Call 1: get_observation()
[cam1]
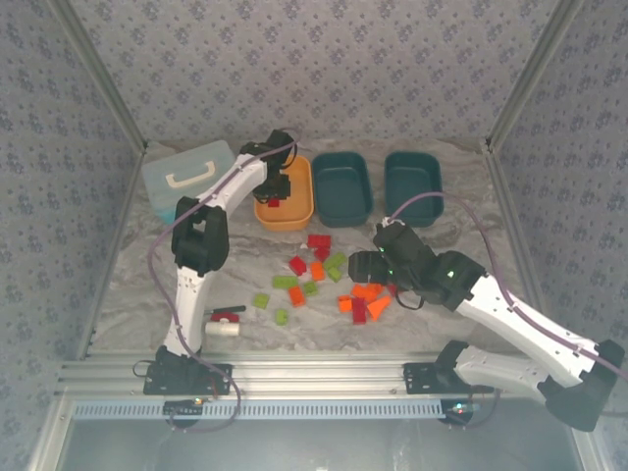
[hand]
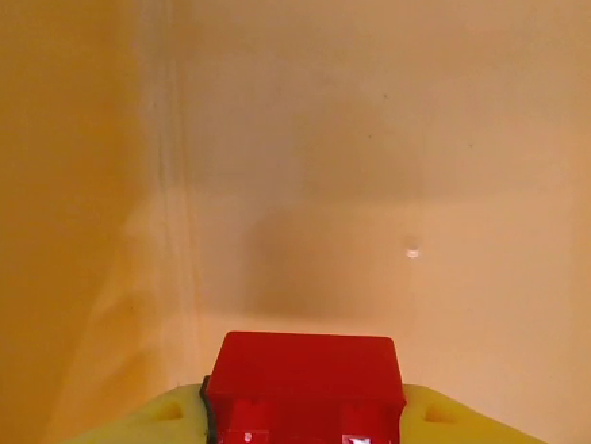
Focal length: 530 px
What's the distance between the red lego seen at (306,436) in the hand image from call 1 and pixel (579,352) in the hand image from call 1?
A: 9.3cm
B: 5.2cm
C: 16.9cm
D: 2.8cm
A
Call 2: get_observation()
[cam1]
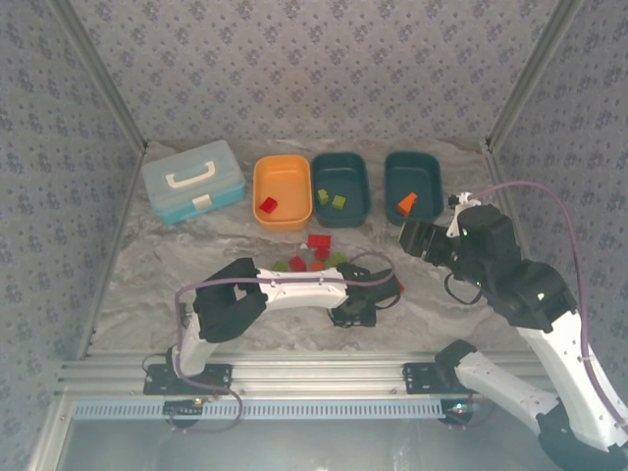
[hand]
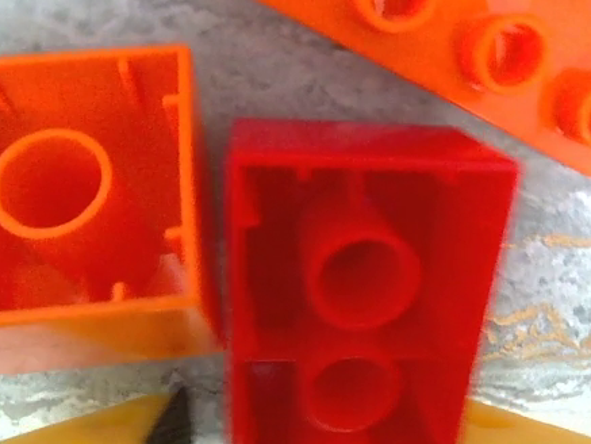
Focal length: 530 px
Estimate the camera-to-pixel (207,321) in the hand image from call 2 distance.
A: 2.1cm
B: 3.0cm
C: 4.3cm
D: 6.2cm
D
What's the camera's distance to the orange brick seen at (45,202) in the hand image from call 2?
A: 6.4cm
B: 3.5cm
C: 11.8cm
A
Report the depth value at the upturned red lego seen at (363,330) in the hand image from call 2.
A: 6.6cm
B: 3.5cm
A
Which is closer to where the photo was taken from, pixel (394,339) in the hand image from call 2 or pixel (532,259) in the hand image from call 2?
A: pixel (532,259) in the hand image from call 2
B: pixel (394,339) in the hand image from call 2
B
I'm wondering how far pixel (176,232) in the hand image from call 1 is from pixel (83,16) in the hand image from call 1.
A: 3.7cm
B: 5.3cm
B
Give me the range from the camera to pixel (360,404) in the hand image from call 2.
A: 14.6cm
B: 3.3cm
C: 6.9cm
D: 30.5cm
C
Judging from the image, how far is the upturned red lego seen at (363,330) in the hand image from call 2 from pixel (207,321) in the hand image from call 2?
1.9cm
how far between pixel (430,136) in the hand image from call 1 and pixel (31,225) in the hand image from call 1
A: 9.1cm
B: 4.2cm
A
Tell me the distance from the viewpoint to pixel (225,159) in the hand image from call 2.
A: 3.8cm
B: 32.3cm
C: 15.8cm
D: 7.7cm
D
